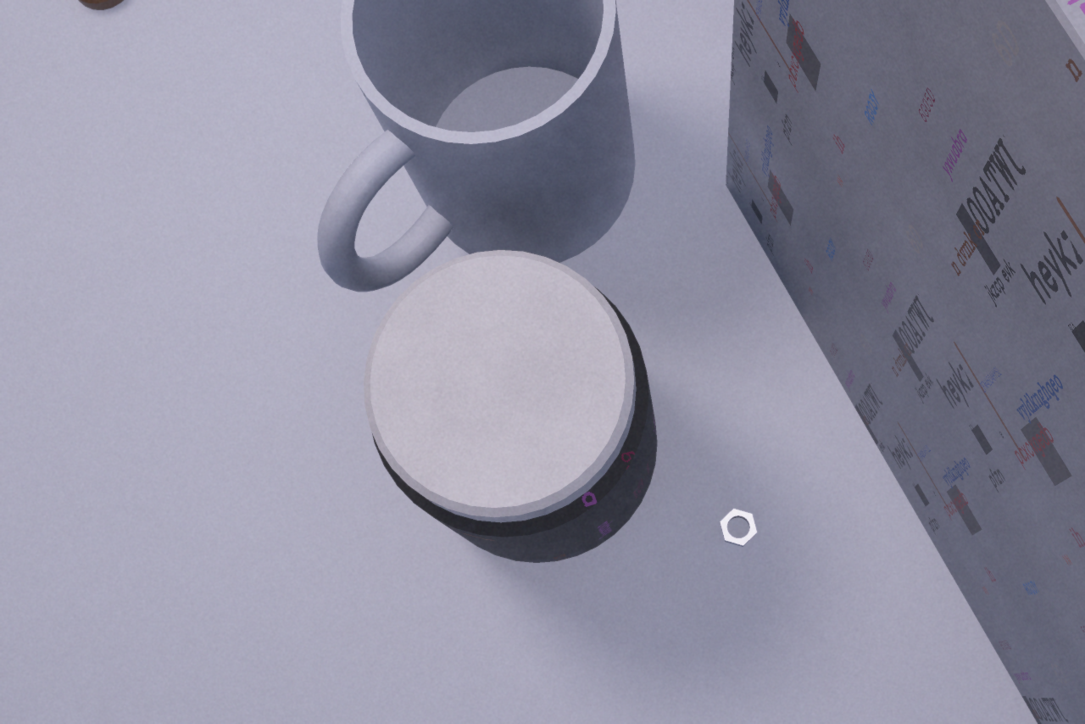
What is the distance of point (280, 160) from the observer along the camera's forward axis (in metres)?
0.494

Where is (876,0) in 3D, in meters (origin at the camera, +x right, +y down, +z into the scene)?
(0.056, -0.061, 0.258)

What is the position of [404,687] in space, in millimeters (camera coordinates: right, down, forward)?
(-41, 97, 454)

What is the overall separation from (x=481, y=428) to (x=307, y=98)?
7.04 inches

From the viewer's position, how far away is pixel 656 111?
48.5 cm

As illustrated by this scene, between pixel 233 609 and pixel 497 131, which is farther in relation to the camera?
pixel 233 609

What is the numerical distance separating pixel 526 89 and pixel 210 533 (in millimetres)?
171

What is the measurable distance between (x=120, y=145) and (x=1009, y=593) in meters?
0.310

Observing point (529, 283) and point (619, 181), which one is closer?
point (529, 283)

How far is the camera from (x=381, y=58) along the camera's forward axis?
1.360 feet

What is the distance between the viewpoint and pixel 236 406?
47.8cm

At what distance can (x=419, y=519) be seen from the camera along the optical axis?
1.524 feet

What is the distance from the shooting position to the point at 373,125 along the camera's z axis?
49.4cm

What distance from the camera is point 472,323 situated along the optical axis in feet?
1.216

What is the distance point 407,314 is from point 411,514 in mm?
109

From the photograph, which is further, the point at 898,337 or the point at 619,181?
the point at 619,181

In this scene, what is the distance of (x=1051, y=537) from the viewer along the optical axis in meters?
0.321

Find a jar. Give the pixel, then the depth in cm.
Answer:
(513, 405), 36.5 cm
